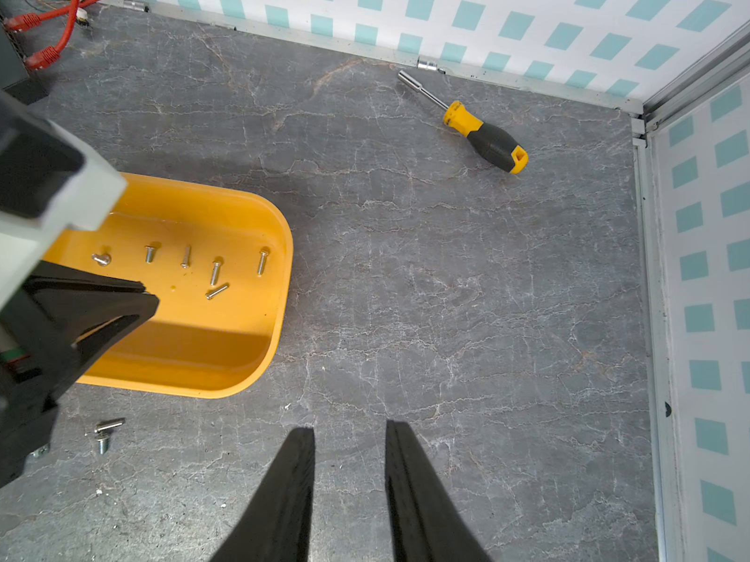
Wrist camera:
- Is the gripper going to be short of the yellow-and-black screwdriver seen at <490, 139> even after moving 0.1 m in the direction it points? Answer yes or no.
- Yes
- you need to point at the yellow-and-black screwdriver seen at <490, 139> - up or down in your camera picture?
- Go up to aim at the yellow-and-black screwdriver seen at <490, 139>.
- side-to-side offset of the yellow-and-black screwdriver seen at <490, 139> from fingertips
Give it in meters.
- Close to 0.159 m to the right.
